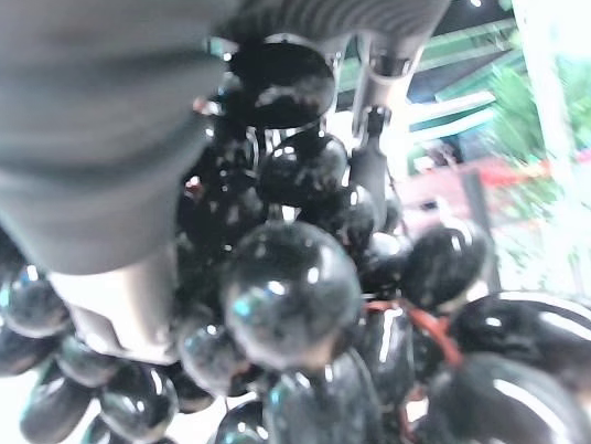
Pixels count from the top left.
- proximity winner point column 33, row 172 vs point column 313, row 7: Point column 33, row 172.
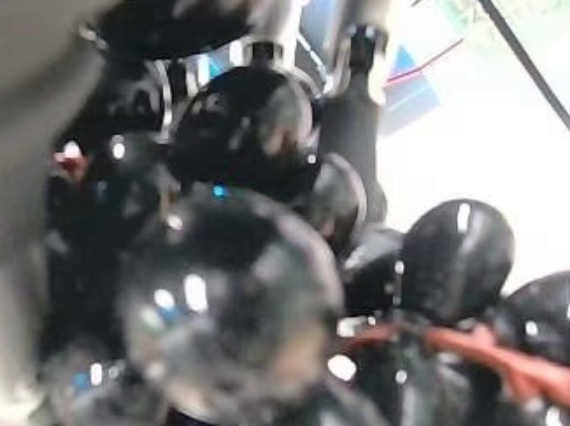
- proximity winner point column 34, row 135 vs point column 511, row 383: Point column 34, row 135.
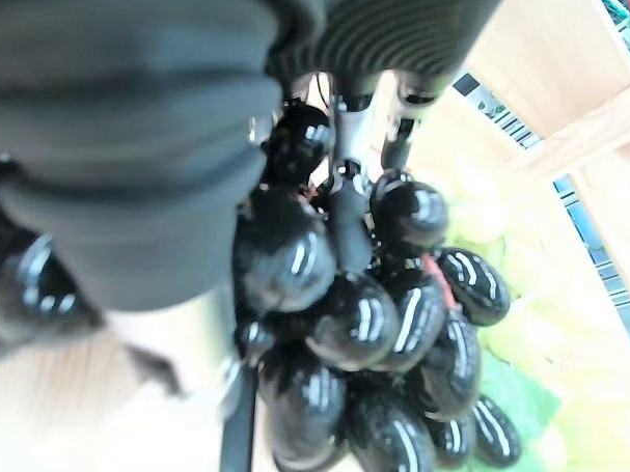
- proximity winner point column 384, row 420 vs point column 374, row 183: Point column 384, row 420.
